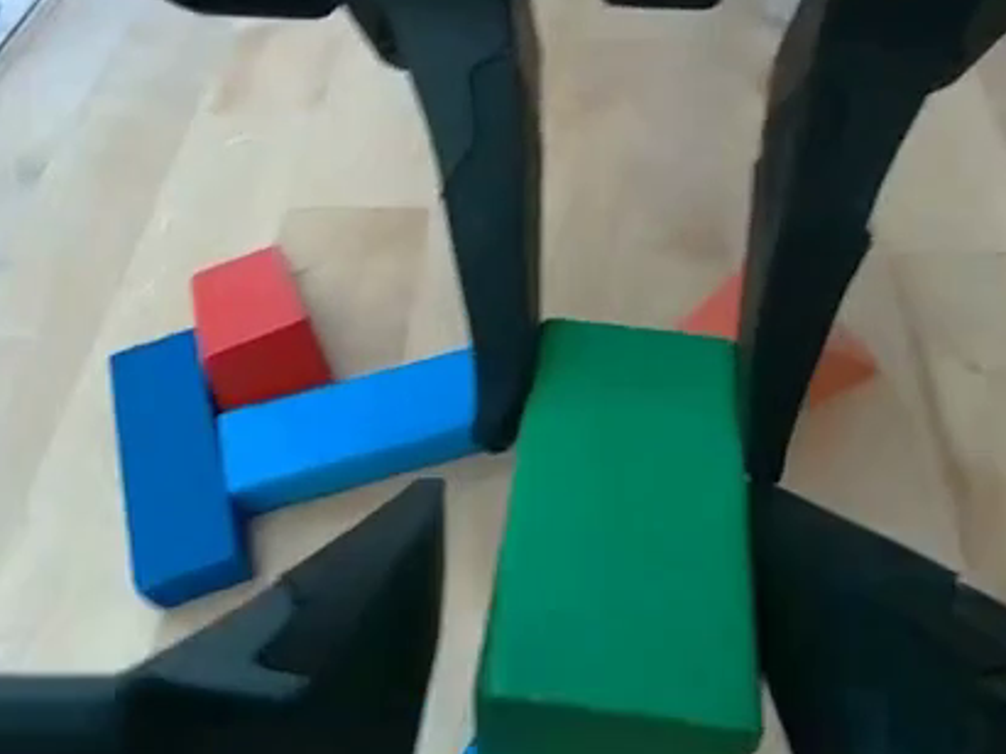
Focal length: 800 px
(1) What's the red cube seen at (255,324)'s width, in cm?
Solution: About 2.9 cm
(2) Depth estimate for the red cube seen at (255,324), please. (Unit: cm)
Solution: About 20.5 cm
